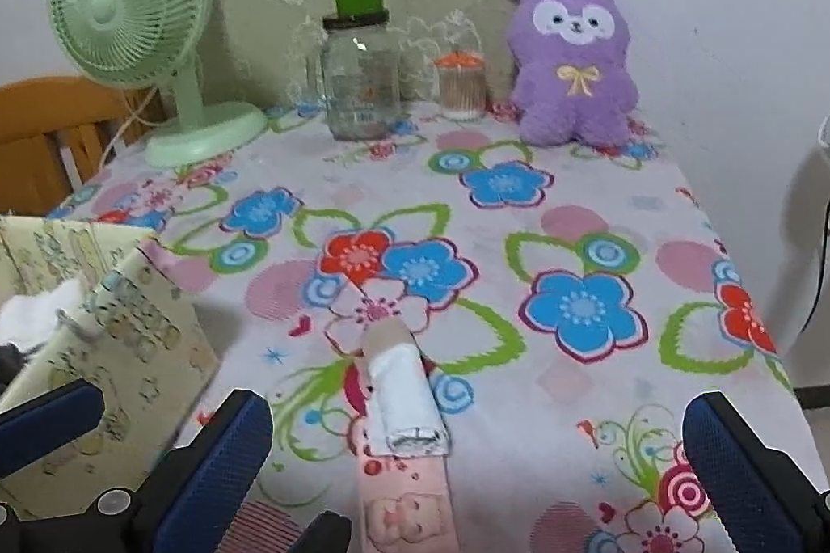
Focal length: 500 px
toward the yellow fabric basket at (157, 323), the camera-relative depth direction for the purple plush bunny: closer
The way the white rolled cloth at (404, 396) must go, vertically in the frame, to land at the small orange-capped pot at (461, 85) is up.
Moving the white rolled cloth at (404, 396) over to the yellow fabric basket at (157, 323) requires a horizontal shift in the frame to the left.
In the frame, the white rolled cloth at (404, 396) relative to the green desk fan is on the right.
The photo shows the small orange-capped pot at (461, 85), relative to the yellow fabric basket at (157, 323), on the right.
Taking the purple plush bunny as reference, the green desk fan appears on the left side in the photo.
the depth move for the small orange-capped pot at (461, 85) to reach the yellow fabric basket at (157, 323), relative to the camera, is closer
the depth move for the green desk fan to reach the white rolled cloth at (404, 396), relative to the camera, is closer
